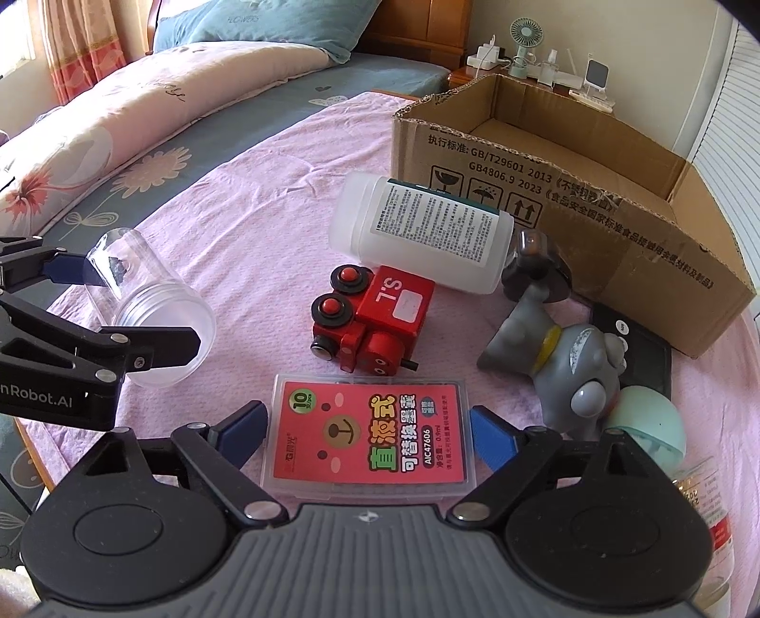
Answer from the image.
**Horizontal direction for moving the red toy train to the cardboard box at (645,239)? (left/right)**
Right

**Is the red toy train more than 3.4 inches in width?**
No

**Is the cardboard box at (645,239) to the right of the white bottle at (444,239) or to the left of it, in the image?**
Right

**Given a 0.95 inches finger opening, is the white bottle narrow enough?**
No

